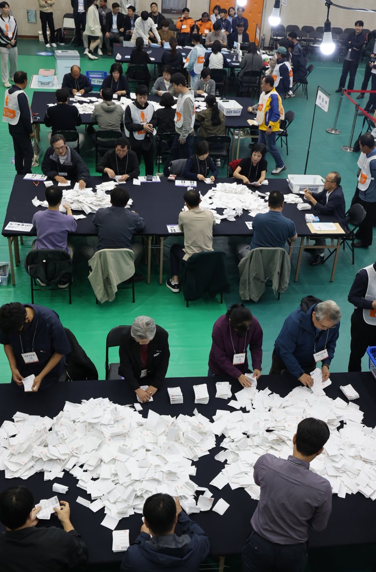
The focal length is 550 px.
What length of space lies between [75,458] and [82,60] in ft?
42.1

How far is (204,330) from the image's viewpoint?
5.77 metres

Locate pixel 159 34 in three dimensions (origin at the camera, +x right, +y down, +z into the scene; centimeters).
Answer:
(-72, -639, 1384)

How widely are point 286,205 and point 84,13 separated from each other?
10.8 meters

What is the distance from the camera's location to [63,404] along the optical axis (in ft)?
12.2

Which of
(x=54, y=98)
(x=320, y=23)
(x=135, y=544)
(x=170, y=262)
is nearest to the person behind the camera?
(x=135, y=544)

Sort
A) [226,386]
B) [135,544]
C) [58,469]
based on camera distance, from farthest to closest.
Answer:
1. [226,386]
2. [58,469]
3. [135,544]

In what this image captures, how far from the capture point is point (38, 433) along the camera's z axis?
345 cm

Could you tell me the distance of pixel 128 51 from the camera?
1238 centimetres

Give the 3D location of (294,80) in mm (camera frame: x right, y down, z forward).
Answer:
(2496, -4821, 12781)

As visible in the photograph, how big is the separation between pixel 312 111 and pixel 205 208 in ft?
21.8

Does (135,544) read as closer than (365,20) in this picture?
Yes

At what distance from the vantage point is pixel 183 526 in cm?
291

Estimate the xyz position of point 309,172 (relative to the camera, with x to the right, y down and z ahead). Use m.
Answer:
(2.09, -1.95, 9.35)

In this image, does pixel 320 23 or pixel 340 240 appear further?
pixel 320 23

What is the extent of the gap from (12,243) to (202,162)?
8.62ft

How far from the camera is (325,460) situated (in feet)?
11.4

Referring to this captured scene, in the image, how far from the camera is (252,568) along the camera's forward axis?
2873 mm

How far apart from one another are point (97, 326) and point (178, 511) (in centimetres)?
299

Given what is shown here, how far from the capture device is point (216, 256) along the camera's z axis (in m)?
5.76

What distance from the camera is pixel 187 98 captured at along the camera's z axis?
7.78m

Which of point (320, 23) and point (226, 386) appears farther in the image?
point (320, 23)

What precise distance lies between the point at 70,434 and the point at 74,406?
9.5 inches
